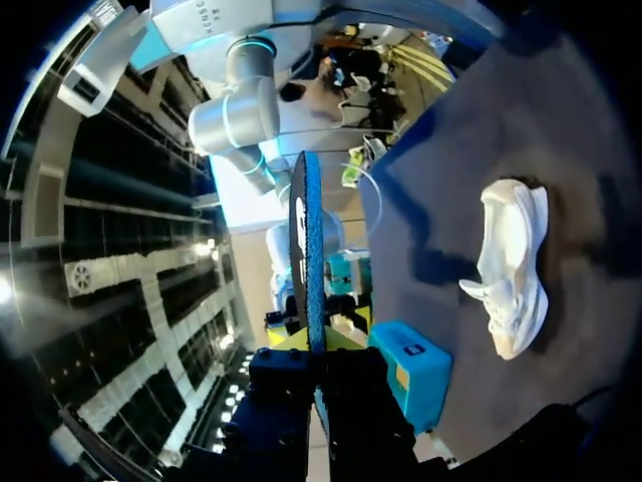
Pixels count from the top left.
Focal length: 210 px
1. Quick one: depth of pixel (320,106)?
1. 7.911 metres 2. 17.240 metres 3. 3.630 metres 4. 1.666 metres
4. 1.666 metres
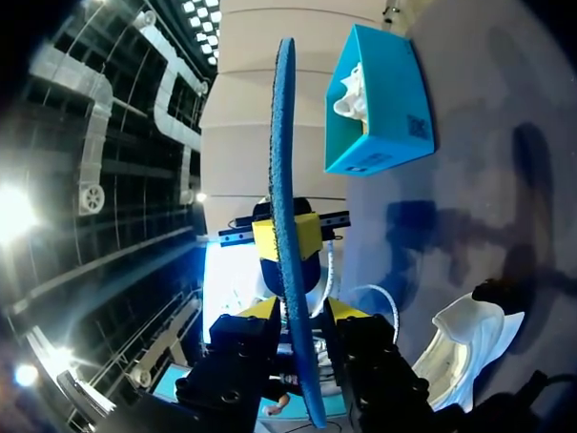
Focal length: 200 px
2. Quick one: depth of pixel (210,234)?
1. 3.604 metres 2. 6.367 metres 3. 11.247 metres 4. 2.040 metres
4. 2.040 metres
